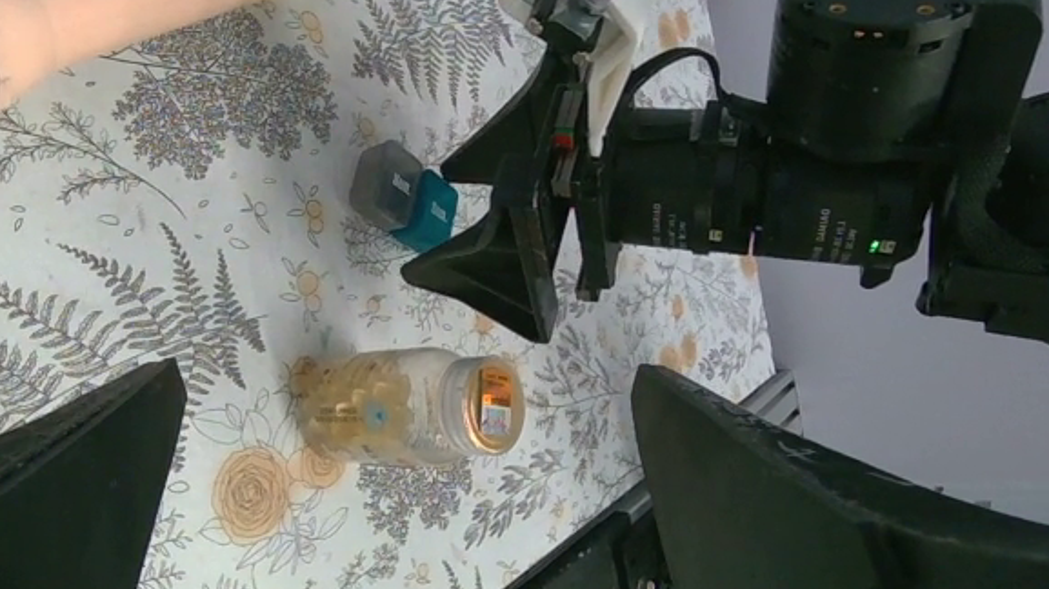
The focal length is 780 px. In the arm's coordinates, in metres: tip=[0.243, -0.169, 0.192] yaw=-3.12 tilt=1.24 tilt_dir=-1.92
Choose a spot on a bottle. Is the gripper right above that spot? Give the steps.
Bottle: at (415, 406)
Going straight down, the gripper lands at: (31, 409)
Gap right in the image: about 0.121 m
Gap up in the image: about 0.003 m
Image right, in the arm's axes = (cos(yaw), sin(yaw)) = (cos(-3.12), sin(-3.12)) = (-1.000, -0.022)
Image up, in the arm's axes = (-sin(yaw), cos(yaw)) = (0.022, -1.000)
Move = gap right * image right + gap up * image up = 0.121 * (-1.000, -0.022) + 0.003 * (0.022, -1.000) = (-0.121, -0.006) m
New position = tip + move = (0.243, -0.169) + (-0.121, -0.006) = (0.122, -0.175) m
Length of the move = sqrt((-0.121)^2 + (-0.006)^2) = 0.121 m
Lined up (within 0.02 m)? 0.121 >= 0.02, so no
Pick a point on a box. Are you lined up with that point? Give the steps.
Box: at (404, 197)
Going straight down, the gripper lands at: (31, 409)
Gap right in the image: about 0.163 m
Gap up in the image: about 0.110 m
Image right, in the arm's axes = (cos(yaw), sin(yaw)) = (cos(-3.12), sin(-3.12)) = (-1.000, -0.022)
Image up, in the arm's axes = (-sin(yaw), cos(yaw)) = (0.022, -1.000)
Move = gap right * image right + gap up * image up = 0.163 * (-1.000, -0.022) + 0.110 * (0.022, -1.000) = (-0.161, -0.114) m
New position = tip + move = (0.243, -0.169) + (-0.161, -0.114) = (0.082, -0.283) m
Length of the move = sqrt((-0.161)^2 + (-0.114)^2) = 0.197 m
Lined up (within 0.02 m)? 0.197 >= 0.02, so no
